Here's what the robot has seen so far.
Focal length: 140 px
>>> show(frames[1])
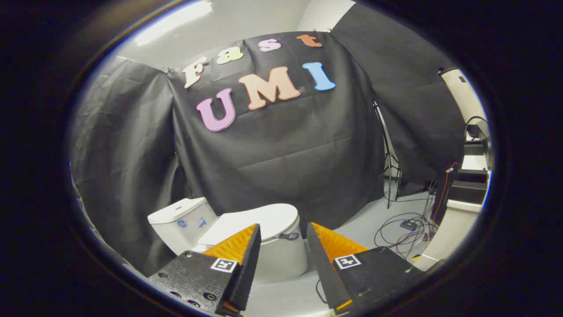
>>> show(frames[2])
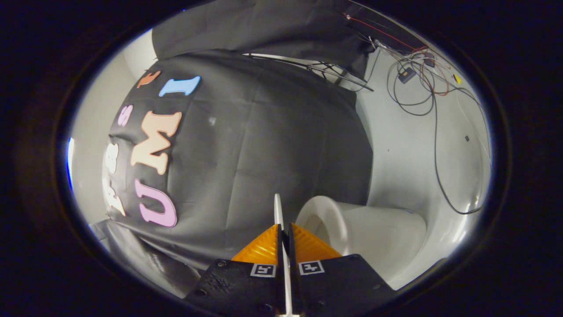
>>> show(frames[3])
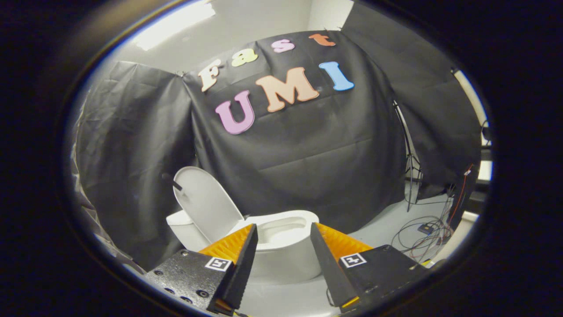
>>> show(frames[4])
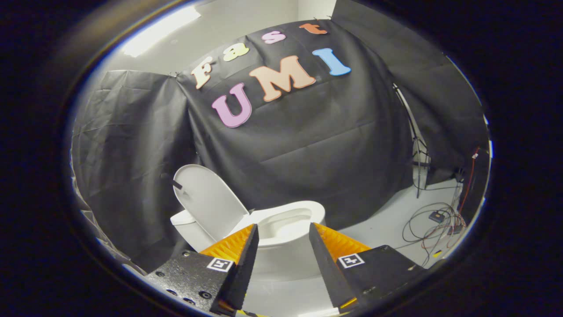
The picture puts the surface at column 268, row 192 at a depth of 32 in.
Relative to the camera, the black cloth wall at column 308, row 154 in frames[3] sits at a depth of 30 in.
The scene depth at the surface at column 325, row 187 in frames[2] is 24 in.
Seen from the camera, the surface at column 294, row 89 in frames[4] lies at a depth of 27 in.
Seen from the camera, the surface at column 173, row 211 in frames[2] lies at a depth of 19 in.
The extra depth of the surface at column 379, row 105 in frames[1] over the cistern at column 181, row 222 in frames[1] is 14 in.
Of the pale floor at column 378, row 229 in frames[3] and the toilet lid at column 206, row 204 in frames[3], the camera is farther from the pale floor.
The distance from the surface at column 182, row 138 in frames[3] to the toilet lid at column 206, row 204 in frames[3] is 22 in.
